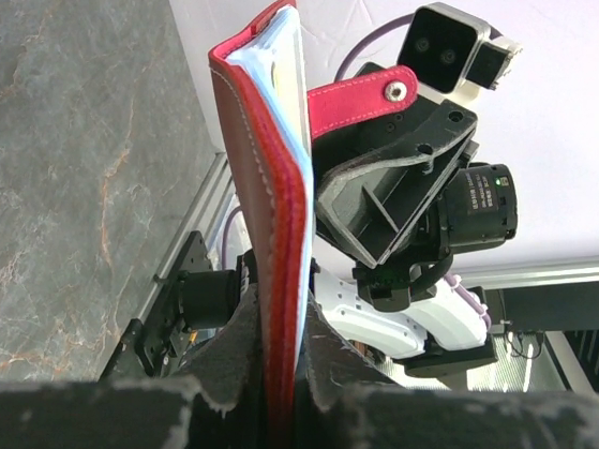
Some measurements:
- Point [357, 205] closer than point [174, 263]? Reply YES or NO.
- YES
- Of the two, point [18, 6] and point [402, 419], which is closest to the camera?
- Going with point [402, 419].
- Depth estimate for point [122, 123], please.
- About 0.436 meters from the camera.
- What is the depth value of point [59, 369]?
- Point [59, 369] sits about 0.313 meters away.
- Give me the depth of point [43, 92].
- Its depth is about 0.330 meters.
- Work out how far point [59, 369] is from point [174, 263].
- It's about 0.208 meters.
